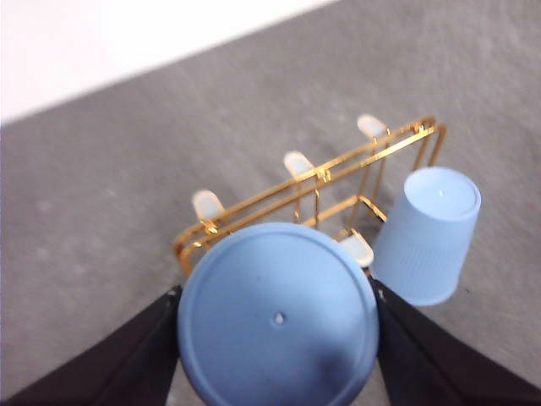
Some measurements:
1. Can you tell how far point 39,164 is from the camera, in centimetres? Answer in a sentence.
The z-distance from the camera to point 39,164 is 53.0 centimetres.
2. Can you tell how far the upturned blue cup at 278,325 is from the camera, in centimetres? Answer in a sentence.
The z-distance from the camera to the upturned blue cup at 278,325 is 10.7 centimetres.
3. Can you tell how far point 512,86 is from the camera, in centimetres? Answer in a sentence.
The z-distance from the camera to point 512,86 is 59.5 centimetres.
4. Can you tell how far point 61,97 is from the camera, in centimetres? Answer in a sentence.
The z-distance from the camera to point 61,97 is 61.0 centimetres.
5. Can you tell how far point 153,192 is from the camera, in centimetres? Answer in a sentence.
The z-distance from the camera to point 153,192 is 49.5 centimetres.
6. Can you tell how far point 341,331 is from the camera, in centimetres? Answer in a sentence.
The z-distance from the camera to point 341,331 is 10.7 centimetres.
